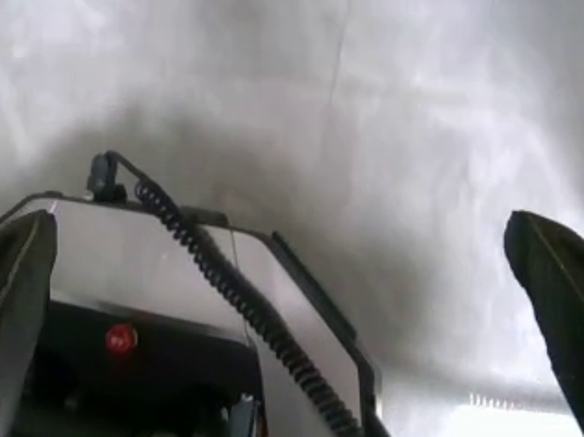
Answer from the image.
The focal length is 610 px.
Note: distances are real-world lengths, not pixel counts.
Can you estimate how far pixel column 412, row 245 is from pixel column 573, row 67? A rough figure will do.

26 centimeters

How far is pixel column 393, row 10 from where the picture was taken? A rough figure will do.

74 centimeters

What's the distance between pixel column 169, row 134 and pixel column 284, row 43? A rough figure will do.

18 centimeters

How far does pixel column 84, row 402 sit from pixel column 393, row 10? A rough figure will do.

59 centimeters

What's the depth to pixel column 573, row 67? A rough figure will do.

71 centimeters

